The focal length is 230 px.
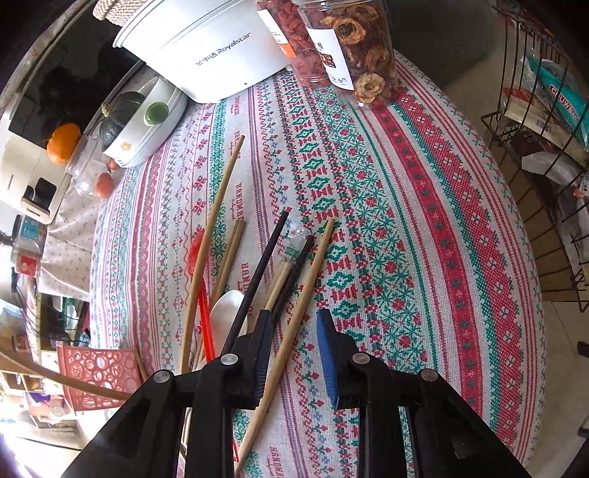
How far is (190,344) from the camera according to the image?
15.9 cm

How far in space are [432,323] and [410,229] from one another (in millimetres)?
56

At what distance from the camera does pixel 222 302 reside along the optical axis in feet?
0.529

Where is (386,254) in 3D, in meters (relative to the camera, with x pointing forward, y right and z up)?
(0.127, 0.053, 0.002)

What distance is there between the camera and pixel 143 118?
0.209 meters

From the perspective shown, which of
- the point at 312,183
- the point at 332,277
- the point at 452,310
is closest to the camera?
the point at 452,310

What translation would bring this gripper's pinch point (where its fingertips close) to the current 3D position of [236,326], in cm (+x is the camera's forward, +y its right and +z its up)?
(1.2, -4.1, -0.8)

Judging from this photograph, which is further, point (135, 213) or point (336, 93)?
point (135, 213)

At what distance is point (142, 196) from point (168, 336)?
0.202 meters

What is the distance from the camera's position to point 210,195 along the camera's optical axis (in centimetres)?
19.6

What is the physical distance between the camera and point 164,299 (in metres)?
0.195

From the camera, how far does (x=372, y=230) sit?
5.26 inches

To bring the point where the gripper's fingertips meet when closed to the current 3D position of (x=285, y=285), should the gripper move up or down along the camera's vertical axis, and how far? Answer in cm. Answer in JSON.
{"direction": "up", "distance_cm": 1.9}

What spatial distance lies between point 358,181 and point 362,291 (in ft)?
0.241

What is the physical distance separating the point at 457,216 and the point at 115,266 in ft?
1.295

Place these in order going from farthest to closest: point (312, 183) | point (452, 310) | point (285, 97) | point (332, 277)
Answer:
1. point (285, 97)
2. point (312, 183)
3. point (332, 277)
4. point (452, 310)

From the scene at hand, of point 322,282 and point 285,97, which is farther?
point 285,97

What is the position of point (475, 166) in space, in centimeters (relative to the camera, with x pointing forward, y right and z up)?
(10.9, 12.2, 6.3)

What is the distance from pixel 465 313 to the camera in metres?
0.099

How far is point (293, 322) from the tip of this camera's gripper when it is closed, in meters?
0.009

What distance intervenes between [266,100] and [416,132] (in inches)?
6.19

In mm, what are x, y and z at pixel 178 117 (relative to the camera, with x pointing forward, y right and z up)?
(256, -174, 209)

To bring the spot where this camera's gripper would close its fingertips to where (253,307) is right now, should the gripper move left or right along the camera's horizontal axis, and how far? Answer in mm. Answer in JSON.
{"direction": "left", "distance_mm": 31}

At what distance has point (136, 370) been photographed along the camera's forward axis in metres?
0.191

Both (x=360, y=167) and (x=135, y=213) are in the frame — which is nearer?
(x=360, y=167)

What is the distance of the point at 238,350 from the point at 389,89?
0.665 feet

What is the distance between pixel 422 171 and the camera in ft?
0.413
